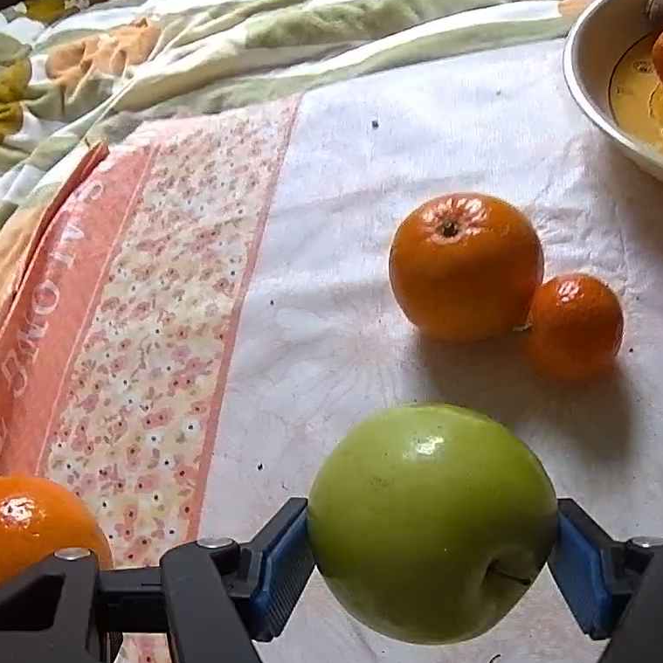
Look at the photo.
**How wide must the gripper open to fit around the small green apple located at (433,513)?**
4.6 cm.

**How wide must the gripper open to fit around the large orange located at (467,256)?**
5.7 cm.

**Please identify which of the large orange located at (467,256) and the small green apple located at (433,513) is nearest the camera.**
The small green apple.

